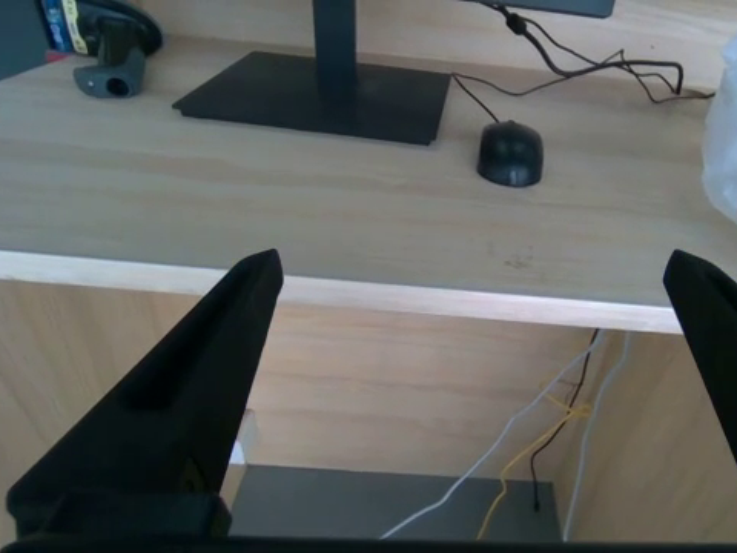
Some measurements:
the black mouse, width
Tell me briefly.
Roughly 2.0 inches.

